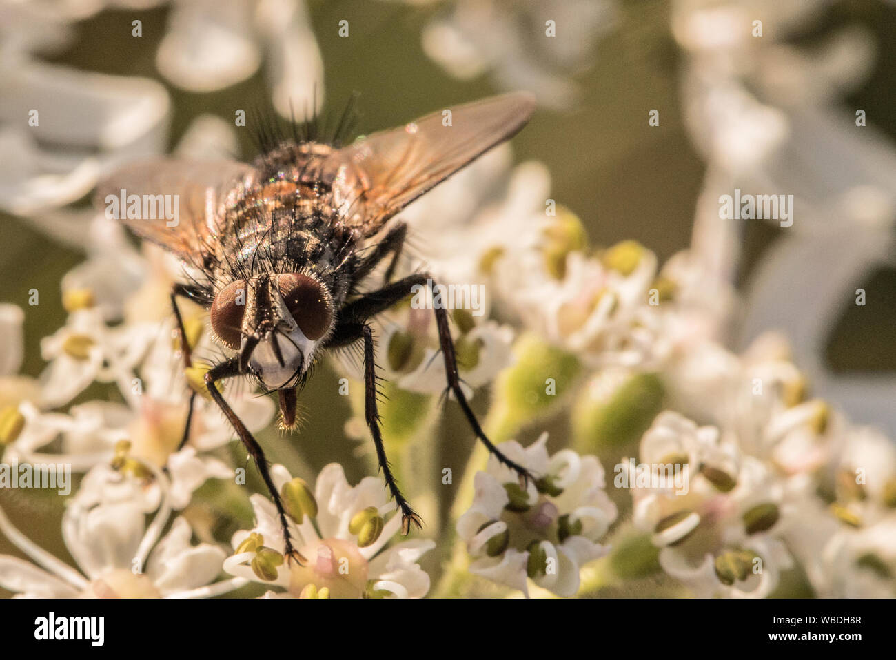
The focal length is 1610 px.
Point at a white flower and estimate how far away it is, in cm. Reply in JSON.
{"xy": [331, 542], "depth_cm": 3.8}
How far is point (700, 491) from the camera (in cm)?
4.0
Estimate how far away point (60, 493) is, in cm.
4.1
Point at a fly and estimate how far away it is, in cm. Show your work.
Pixel: (309, 254)
Edge pixels: (184, 441), (513, 93)
Apparent size = √((513 - 184)² + (441 - 93)²) = 479 px
True size ≈ 1.2 cm
Depth = focal length · true size / apparent size = 1610 · 1.2 / 479 = 4.0 cm
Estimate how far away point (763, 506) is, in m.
0.040
